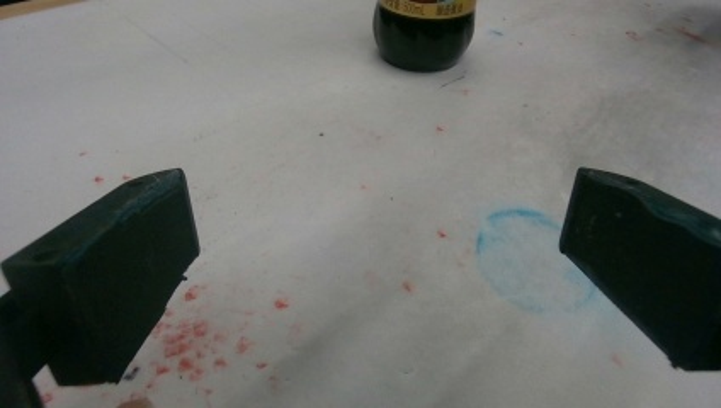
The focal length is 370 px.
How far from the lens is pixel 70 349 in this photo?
57 millimetres

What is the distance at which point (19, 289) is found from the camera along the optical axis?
0.05 m

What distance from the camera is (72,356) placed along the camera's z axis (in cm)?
5.7

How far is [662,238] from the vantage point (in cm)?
6.8

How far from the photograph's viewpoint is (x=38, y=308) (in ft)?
0.18

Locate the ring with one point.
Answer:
(531,259)

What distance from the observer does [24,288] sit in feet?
0.17

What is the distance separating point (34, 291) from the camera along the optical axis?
0.172 ft

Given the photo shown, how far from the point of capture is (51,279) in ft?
0.17
